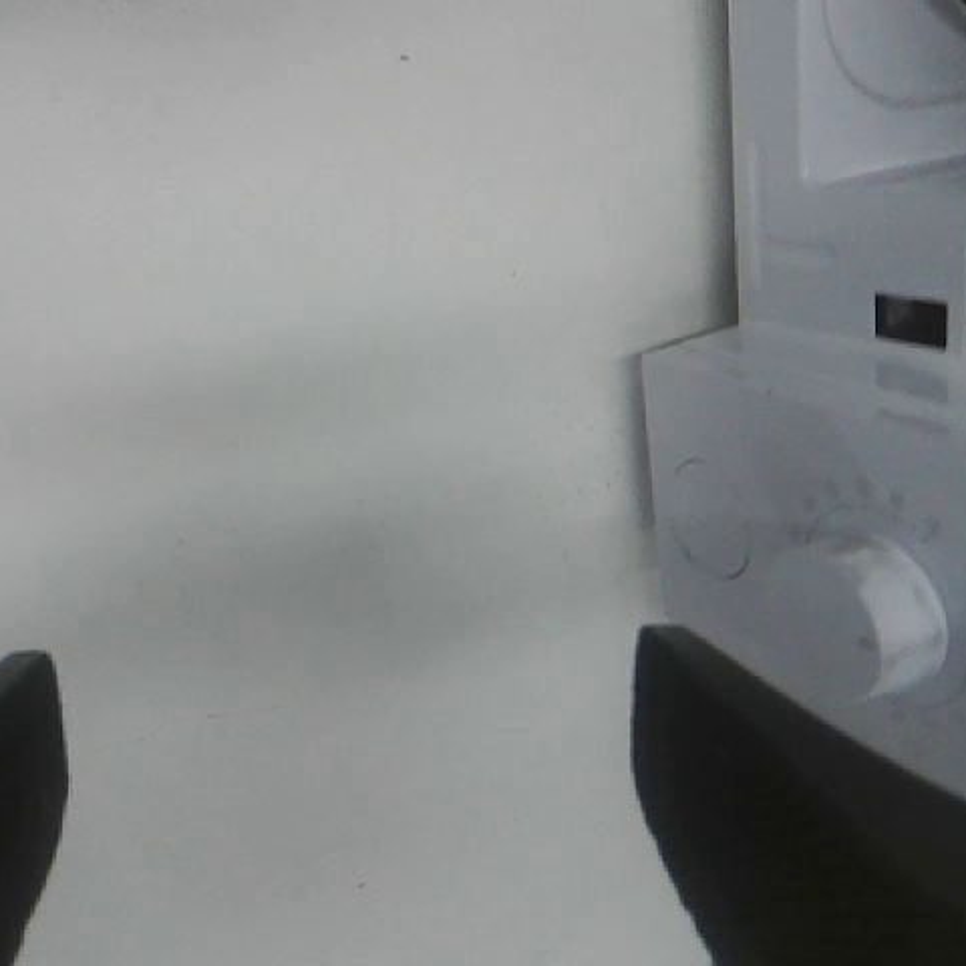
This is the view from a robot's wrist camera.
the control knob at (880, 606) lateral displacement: 11.8 centimeters to the right.
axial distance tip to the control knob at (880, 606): 8.7 centimeters.
